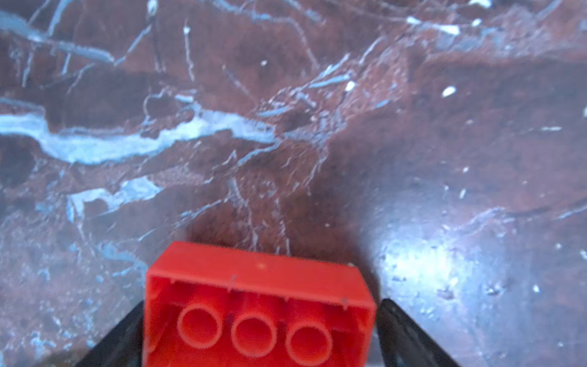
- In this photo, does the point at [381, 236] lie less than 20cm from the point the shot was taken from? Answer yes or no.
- Yes
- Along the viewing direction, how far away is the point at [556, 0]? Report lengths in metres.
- 0.085m or so.
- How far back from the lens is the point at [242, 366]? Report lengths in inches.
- Looks like 3.3in.
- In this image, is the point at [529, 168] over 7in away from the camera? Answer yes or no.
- No
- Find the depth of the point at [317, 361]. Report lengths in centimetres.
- It's 8.2cm away.
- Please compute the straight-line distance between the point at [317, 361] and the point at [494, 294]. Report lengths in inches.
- My estimate is 2.7in.
